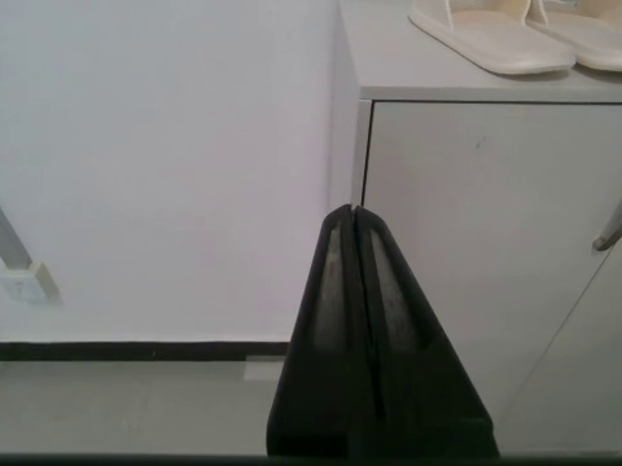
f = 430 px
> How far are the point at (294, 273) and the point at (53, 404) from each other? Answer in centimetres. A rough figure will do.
46 centimetres.
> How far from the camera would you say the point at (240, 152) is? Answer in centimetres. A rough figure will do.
50 centimetres.
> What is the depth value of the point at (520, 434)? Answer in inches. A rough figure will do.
21 inches.
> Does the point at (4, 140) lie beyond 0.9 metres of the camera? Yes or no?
No.
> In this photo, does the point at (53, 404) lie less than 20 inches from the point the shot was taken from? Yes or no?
No.
